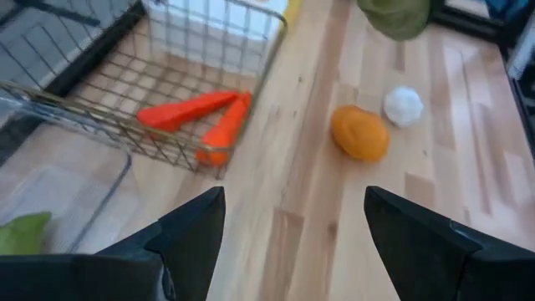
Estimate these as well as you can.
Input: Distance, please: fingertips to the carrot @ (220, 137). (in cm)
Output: 24.4
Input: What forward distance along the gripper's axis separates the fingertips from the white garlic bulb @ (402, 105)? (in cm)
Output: 33.4
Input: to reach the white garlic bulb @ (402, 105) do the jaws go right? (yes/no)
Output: yes
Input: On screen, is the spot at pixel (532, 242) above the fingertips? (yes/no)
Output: no
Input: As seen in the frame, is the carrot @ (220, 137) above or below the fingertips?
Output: above
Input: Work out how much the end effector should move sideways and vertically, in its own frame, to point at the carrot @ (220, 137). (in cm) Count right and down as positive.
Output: -7.3, 4.2
